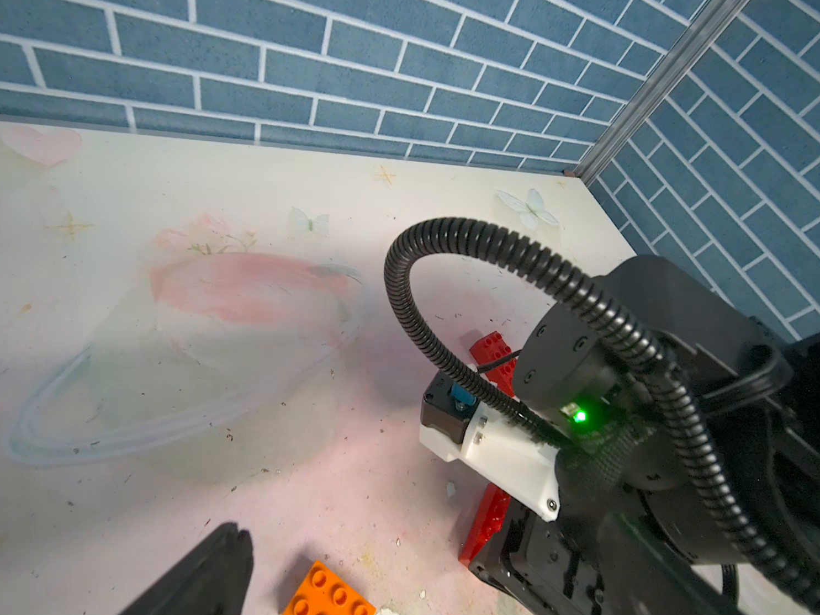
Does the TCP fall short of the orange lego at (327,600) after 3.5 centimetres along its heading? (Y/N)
Y.
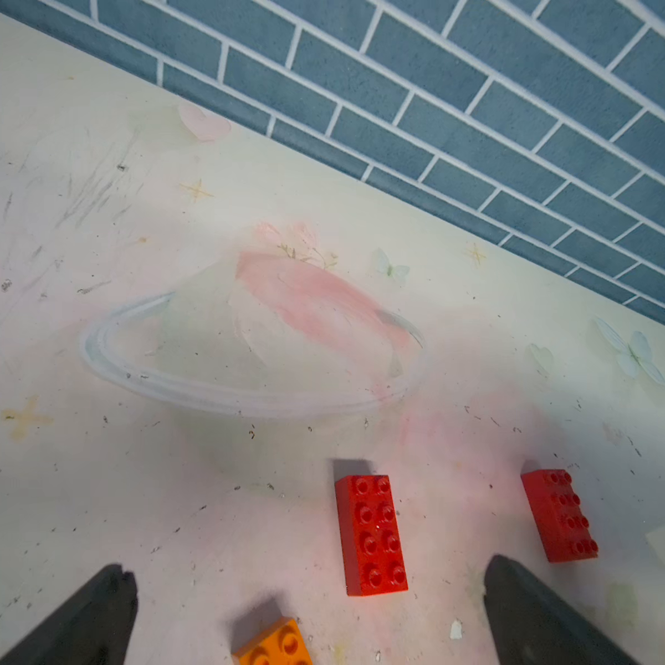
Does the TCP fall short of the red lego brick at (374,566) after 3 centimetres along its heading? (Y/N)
Y.
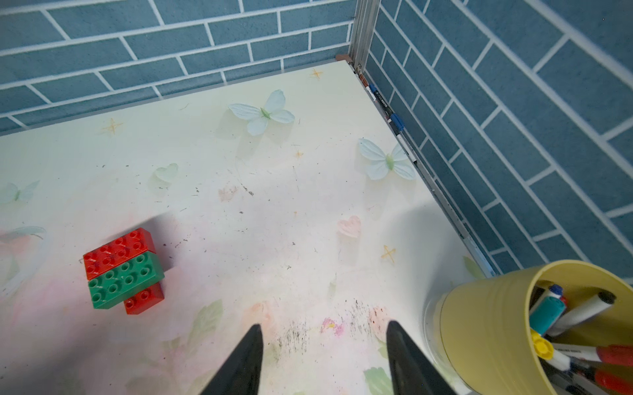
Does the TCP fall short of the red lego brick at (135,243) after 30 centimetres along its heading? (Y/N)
N.
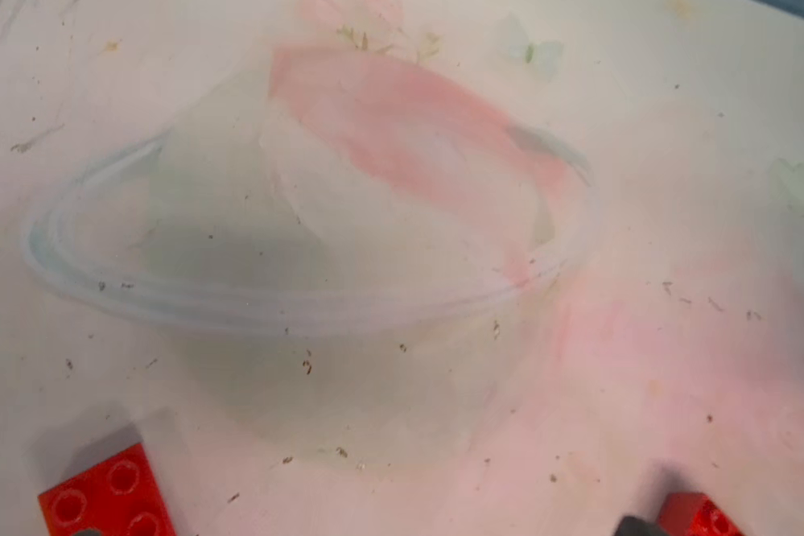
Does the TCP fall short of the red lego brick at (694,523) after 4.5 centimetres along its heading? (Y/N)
Y.
